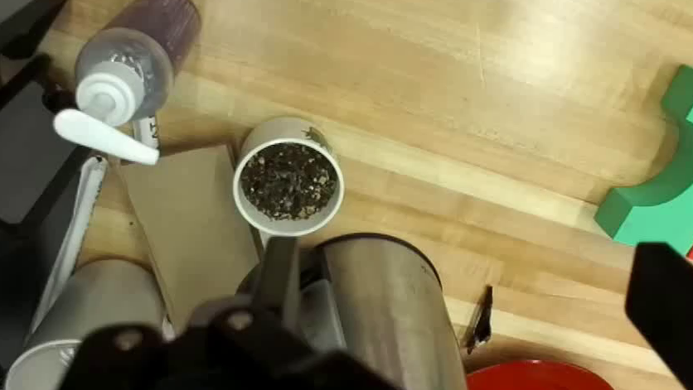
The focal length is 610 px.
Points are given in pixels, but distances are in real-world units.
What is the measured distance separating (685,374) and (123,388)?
0.116 m

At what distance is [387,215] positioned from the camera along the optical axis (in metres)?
0.523

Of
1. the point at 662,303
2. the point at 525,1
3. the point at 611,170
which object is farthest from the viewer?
the point at 611,170

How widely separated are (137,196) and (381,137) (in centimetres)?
19.6

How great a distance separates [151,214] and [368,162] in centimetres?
17.7

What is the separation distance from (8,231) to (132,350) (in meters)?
0.264

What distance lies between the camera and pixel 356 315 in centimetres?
46.4

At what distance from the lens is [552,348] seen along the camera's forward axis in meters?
0.611

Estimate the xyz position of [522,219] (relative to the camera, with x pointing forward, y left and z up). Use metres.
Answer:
(0.539, -0.157, -0.022)

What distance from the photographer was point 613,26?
466mm

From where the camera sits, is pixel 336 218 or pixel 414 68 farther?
pixel 336 218

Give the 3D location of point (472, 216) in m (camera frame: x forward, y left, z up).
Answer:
(0.532, -0.110, -0.019)

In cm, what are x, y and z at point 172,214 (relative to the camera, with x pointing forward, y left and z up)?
(47.8, 13.6, -1.5)

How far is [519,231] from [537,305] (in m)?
0.090

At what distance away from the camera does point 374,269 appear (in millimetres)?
501

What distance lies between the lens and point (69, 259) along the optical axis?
1.646 feet

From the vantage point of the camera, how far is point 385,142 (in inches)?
19.37

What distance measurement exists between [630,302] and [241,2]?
351 millimetres

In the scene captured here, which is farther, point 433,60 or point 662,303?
point 433,60

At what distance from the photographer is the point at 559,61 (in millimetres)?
474

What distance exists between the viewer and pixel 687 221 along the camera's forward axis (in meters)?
0.511

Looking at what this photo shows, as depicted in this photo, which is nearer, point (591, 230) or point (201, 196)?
point (201, 196)

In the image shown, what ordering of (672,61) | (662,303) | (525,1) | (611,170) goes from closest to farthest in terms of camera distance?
(662,303) < (525,1) < (672,61) < (611,170)
